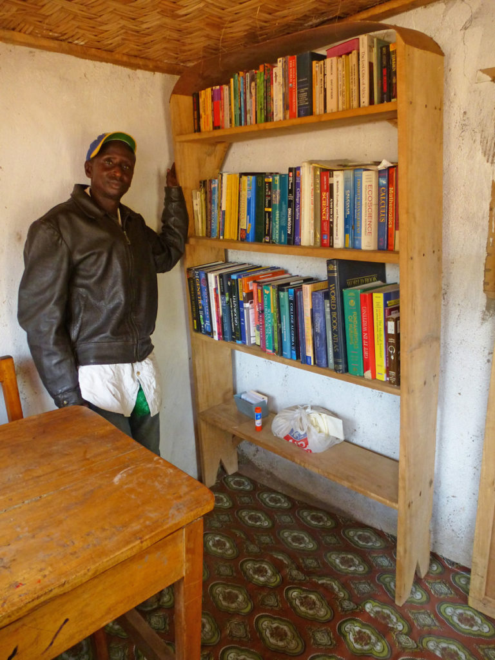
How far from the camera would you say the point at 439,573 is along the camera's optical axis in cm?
199

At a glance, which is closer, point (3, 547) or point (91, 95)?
point (3, 547)

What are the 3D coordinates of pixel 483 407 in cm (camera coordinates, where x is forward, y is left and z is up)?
(183, -86, -28)

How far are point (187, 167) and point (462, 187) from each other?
1.20 metres

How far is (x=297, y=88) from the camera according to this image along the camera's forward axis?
1791mm

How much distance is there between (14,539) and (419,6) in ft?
6.39

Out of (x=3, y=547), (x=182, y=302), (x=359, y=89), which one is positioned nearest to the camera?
(x=3, y=547)

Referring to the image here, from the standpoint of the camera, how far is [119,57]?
2.14 m

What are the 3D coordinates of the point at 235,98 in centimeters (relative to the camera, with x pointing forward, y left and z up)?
(205, 5, 94)

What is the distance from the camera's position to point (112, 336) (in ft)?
6.36

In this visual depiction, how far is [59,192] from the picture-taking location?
210 centimetres

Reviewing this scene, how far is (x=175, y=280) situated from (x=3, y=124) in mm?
1014

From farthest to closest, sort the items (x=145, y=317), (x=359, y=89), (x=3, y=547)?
(x=145, y=317) → (x=359, y=89) → (x=3, y=547)

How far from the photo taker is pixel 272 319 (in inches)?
82.6

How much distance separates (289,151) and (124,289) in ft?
3.10

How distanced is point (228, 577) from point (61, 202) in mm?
1670

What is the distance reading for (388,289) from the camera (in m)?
1.79

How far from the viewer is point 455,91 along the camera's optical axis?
1.67 meters

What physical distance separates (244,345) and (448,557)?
1.21 m

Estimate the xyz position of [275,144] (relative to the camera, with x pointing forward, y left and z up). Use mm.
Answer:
(2254, -125, 828)

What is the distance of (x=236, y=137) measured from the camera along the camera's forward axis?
2.21 m

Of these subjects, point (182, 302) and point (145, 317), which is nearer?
point (145, 317)

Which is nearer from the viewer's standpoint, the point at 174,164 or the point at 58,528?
the point at 58,528
